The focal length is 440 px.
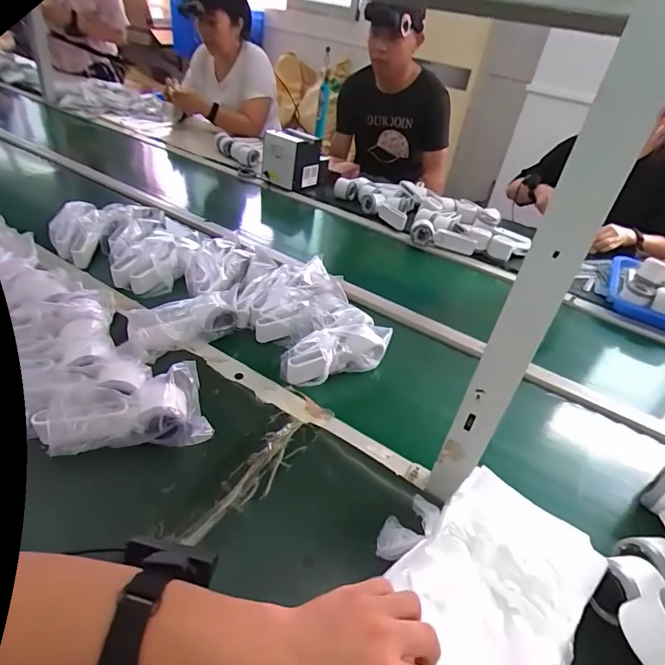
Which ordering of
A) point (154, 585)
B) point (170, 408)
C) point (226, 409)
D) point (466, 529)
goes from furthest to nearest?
point (226, 409) → point (170, 408) → point (466, 529) → point (154, 585)

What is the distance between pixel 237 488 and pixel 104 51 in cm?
246.8

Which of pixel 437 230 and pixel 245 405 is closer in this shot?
pixel 245 405

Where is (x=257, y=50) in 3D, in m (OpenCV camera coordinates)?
(-0.302, -1.131, 1.766)

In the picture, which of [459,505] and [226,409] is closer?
[459,505]

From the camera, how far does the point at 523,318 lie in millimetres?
377

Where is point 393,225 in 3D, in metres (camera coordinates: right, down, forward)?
(0.169, -0.296, 1.216)

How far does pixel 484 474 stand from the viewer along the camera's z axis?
475 mm

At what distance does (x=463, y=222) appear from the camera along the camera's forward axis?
126.7 centimetres

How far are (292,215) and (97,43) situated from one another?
5.294ft

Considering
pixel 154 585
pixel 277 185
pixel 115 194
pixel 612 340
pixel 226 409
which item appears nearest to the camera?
pixel 154 585

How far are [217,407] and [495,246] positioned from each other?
0.848 m

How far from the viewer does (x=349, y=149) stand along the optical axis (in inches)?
68.81

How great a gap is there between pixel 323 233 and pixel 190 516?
1035mm

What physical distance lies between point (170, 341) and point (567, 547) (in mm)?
564

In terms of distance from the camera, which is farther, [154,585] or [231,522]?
[231,522]

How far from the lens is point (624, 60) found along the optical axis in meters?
0.273

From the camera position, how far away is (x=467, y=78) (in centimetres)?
229.8

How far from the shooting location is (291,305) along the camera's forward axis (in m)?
0.750

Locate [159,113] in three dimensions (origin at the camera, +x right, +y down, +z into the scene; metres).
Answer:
(-0.676, -0.858, 1.724)

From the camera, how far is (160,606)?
0.963ft

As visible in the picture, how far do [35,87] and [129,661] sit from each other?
7.066ft

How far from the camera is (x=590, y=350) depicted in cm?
110.0
